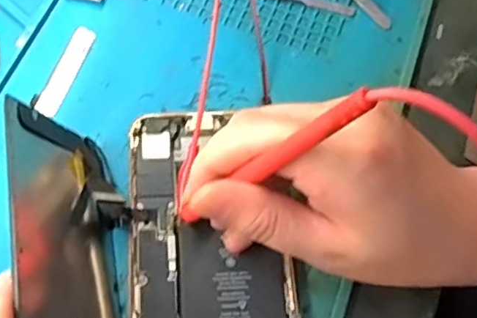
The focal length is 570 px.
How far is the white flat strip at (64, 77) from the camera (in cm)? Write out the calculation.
Edges: (90, 29), (42, 113)
Actual span ≈ 5.4 cm
Apparent span = √((90 − 42)² + (113 − 29)²) = 97 px
Depth = focal length × actual span ÷ apparent span = 570 × 5.4 ÷ 97 = 31.7 cm
